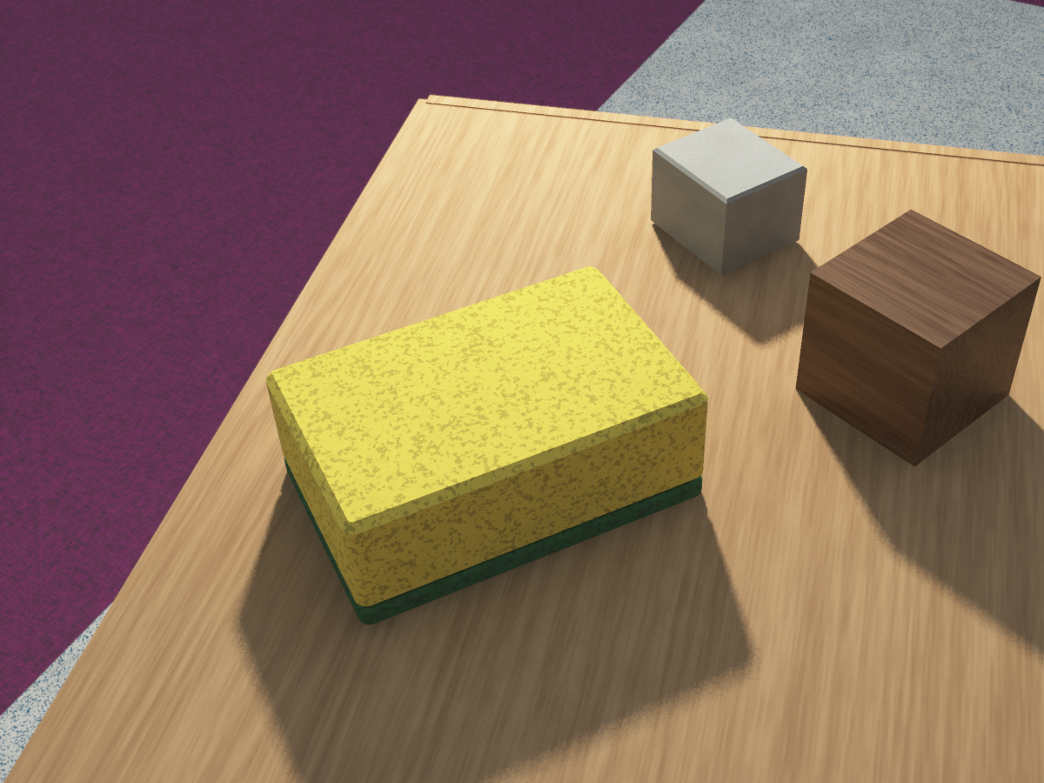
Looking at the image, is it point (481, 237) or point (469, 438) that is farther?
point (481, 237)

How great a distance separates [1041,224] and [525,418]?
0.678 feet

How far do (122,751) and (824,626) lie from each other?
0.164 metres

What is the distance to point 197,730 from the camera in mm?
304

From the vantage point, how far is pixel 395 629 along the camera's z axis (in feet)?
1.059

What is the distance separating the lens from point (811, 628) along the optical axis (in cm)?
31.8

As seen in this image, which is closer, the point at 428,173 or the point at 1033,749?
the point at 1033,749

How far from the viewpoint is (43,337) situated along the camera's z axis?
2341 mm

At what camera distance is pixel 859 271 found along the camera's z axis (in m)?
0.350

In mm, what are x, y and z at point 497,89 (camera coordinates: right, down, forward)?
(-54, -653, 2899)

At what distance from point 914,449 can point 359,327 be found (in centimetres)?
16.6

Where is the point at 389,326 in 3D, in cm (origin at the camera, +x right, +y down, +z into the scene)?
(-4.0, -2.0, 40.7)

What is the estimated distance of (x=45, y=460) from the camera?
2.116 m

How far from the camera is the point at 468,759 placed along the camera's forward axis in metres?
0.296

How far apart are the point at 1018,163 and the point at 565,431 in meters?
0.227

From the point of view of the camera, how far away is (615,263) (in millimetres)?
425

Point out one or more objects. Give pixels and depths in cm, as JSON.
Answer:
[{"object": "sponge", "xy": [486, 439], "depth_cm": 31.8}]

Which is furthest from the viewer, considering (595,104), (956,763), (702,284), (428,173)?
(595,104)
